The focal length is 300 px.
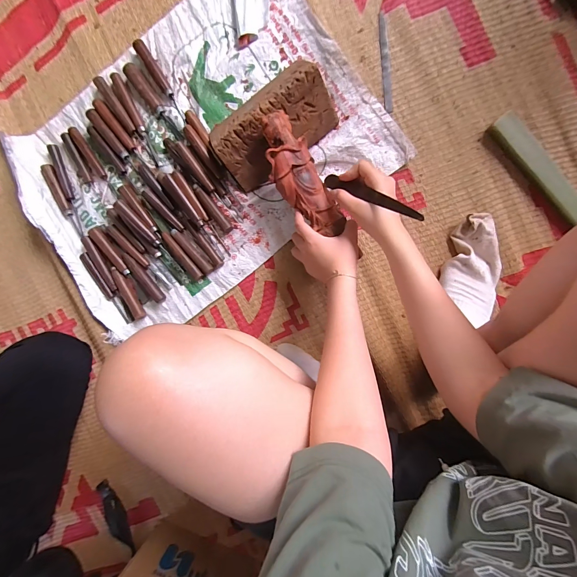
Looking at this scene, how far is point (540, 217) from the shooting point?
513mm

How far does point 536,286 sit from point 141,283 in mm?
615

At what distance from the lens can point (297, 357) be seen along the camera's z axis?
1.804ft

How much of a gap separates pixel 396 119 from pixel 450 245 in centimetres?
24.1

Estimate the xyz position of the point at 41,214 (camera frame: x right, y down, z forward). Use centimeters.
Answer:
(-47.1, -14.1, 57.5)

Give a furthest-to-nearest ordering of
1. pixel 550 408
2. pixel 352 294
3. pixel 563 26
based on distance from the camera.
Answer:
pixel 563 26, pixel 352 294, pixel 550 408

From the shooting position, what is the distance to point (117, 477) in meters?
0.655

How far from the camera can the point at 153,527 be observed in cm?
65.2

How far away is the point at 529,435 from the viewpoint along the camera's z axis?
0.800ft

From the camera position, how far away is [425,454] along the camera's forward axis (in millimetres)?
357

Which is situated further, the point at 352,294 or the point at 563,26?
the point at 563,26

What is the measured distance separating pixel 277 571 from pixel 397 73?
67.3cm

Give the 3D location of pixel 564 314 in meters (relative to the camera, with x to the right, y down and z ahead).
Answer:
(0.243, 0.023, 0.265)

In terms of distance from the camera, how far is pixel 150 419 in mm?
252

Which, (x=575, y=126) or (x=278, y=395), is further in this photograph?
(x=575, y=126)

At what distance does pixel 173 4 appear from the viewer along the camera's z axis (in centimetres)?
55.3

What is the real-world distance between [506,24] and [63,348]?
97.7 cm

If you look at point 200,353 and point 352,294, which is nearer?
point 200,353

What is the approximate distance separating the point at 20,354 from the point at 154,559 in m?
0.451

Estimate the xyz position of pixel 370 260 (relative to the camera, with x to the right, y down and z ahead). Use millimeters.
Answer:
(152, -51, 555)

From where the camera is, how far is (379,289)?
0.557m

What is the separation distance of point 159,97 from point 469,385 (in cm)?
68.4

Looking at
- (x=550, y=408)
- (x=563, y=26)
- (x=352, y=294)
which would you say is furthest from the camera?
(x=563, y=26)
